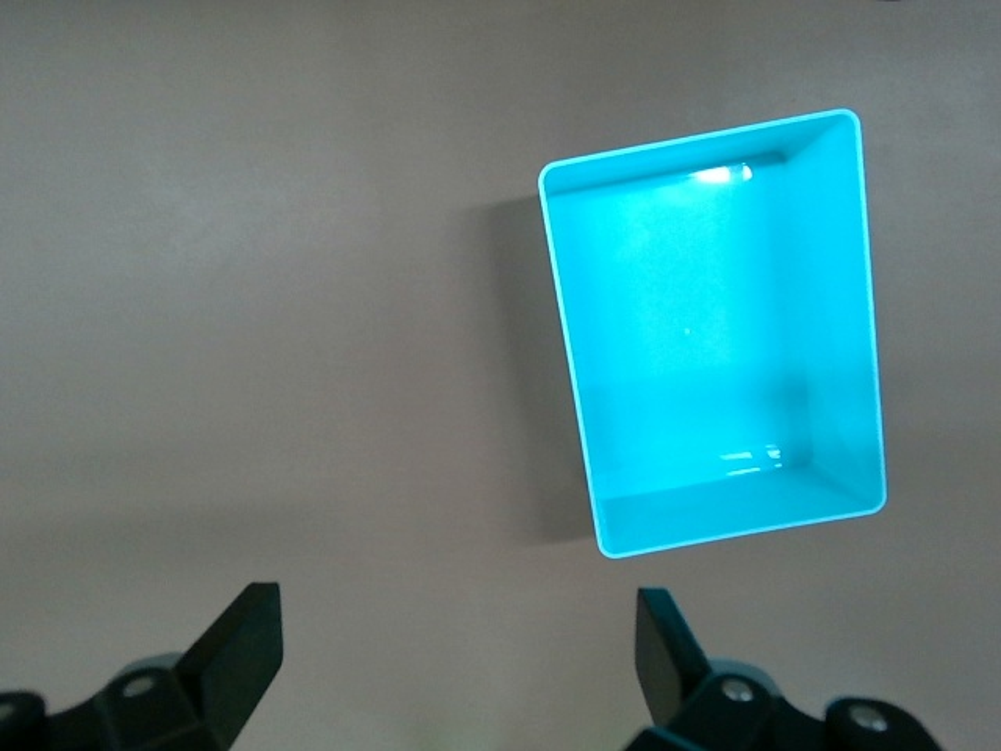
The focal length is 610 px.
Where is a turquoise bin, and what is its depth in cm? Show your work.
Pixel: (710, 254)
Opposite edges: (568, 359), (871, 309)
Size in the image = √((871 − 568)² + (359 − 309)²) = 307 px
Actual size ≈ 25.4 cm
Depth = focal length × actual size / size in the image = 610 × 25.4 / 307 = 50.5 cm
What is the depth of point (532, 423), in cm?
58.7
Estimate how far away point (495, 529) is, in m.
0.606
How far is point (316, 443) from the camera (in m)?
0.590
